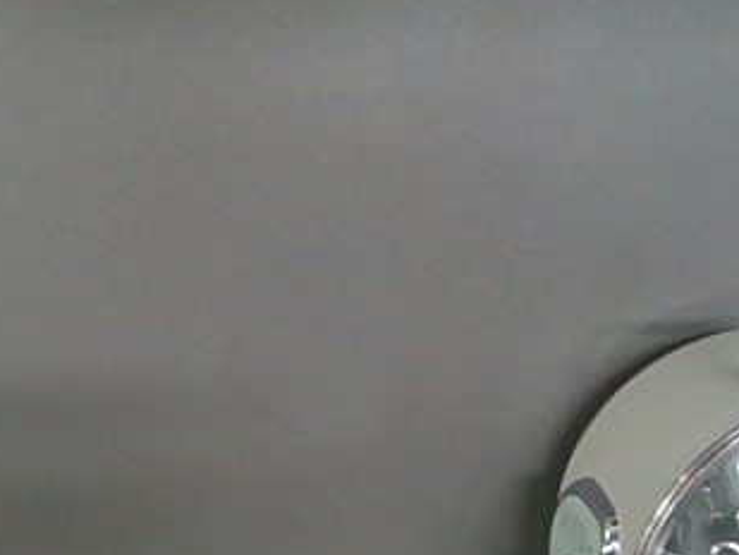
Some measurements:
The direct distance between the spot at [230, 429] and the pot @ [694, 429] works out to 263 millimeters.
The distance from the camera to the pot @ [694, 429] is 482 millimeters.
Along the camera's viewing axis, the spot at [539, 398] is 583 millimeters out.
Relative to the camera, the spot at [472, 281] sits at a depth of 568 millimeters.
